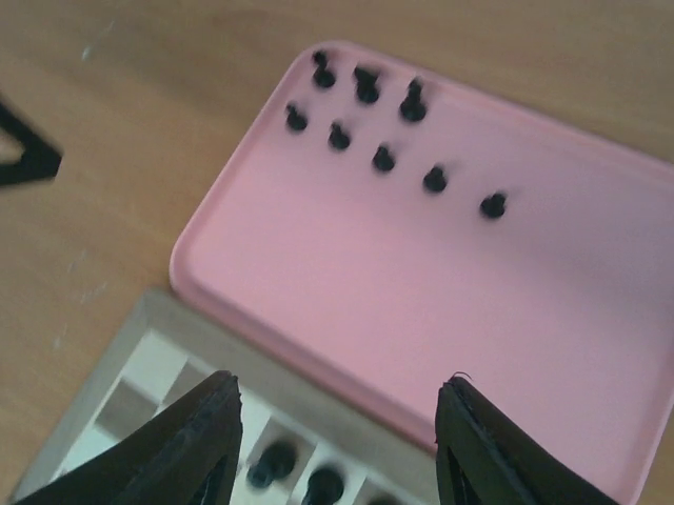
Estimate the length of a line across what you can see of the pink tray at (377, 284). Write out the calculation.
Real size ≈ 22.3 cm
Edge pixels: (386, 423), (510, 104)
Size in the image = √((510 - 386)² + (423 - 104)²) = 342 px
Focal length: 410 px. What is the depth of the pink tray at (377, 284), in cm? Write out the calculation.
Depth = focal length × real size / size in the image = 410 × 22.3 / 342 = 26.7 cm
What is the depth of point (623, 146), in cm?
27.7
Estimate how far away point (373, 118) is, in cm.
30.1
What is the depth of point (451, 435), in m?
0.08
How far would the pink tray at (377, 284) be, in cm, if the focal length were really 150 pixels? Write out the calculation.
Depth = focal length × real size / size in the image = 150 × 22.3 / 342 = 9.8 cm
